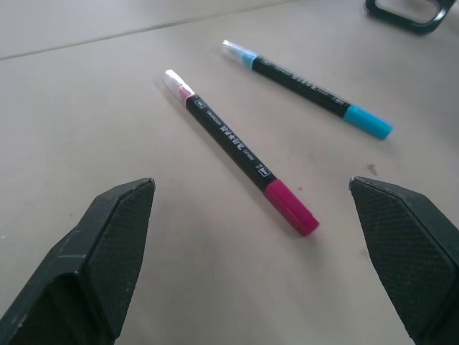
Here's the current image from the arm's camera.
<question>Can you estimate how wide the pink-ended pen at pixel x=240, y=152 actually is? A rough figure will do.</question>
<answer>1 cm</answer>
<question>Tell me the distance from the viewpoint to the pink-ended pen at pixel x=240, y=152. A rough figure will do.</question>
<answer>16 cm</answer>
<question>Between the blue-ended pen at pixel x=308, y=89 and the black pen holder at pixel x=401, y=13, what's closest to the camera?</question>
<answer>the blue-ended pen</answer>
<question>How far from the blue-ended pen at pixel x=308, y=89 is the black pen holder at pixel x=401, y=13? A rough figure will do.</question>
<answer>20 cm</answer>
